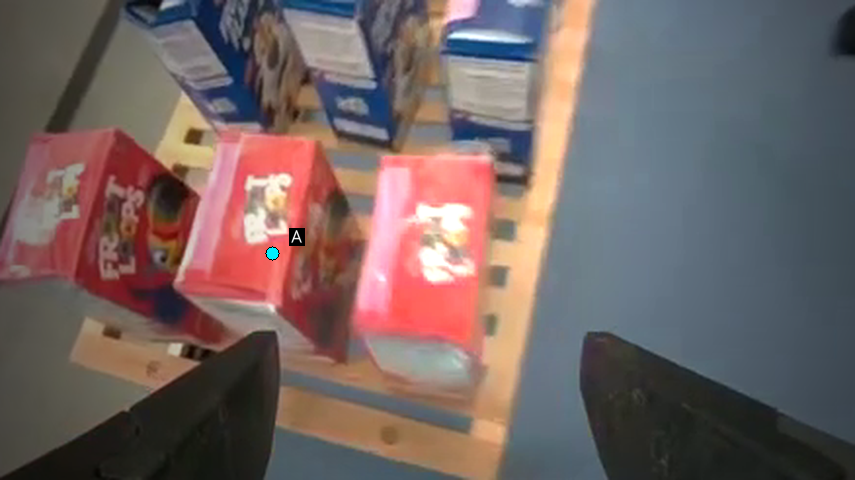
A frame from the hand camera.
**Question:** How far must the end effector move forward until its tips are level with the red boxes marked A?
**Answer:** 125 mm

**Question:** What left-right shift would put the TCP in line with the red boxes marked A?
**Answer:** 49 mm left

